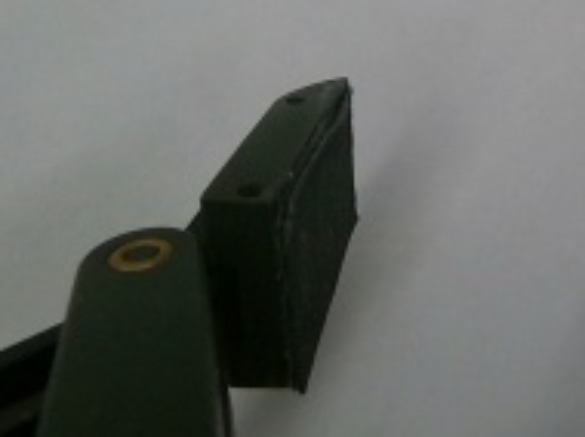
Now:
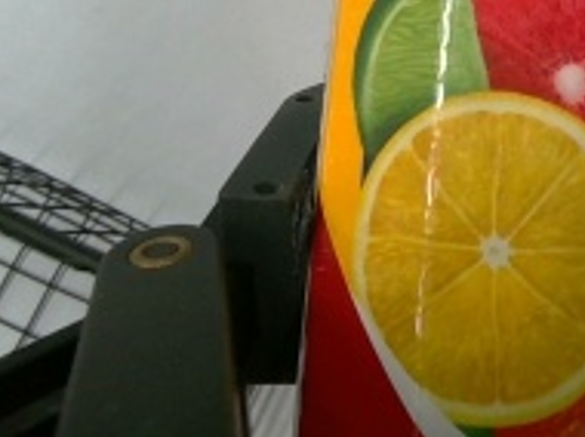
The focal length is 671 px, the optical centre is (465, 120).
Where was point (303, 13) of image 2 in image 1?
[127, 67]
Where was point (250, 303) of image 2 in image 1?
on the gripper
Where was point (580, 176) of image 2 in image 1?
out of view
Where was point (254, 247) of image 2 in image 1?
on the gripper
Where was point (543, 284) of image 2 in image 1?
out of view
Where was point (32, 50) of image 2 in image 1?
out of view
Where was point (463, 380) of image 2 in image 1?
out of view
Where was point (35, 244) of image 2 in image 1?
out of view
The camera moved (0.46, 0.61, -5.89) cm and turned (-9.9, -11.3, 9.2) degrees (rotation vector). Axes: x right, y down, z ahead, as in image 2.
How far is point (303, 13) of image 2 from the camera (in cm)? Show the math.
Match in image 1: (127, 67)
Lens distortion: small
Without the rotation = (127, 67) rotated by (9.9, 11.3, -9.2) degrees = (261, -1)
Shift in x = 261 - 303 = -42 px
Pixels from centre = 261 - 465 = -204 px
Depth = (focal length * move right - pixels from centre * move ahead) / shift = (671 * 0.46 - (-204) * (-5.89)) / (-42) = (308.66 - 1201.56) / (-42) = -892.9 / (-42) = 21.3 cm
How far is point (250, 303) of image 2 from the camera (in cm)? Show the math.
Match in image 1: it moves with the camera, so can't triangulate
Depth ≈ 7.6 cm
